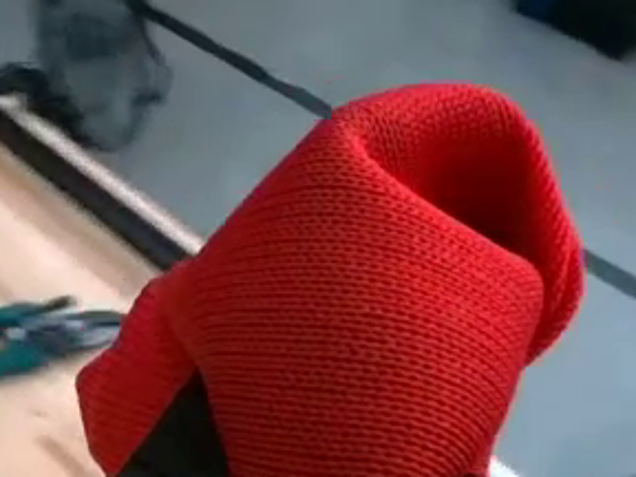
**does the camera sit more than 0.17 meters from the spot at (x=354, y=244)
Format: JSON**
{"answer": false}

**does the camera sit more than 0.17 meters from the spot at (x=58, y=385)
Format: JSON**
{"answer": true}

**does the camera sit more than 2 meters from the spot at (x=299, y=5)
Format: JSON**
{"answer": true}

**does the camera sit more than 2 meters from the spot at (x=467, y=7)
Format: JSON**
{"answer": true}

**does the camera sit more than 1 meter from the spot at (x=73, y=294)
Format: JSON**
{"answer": false}

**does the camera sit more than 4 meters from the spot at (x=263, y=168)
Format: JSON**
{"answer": false}

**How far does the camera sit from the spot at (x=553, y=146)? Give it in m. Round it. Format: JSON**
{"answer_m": 2.2}

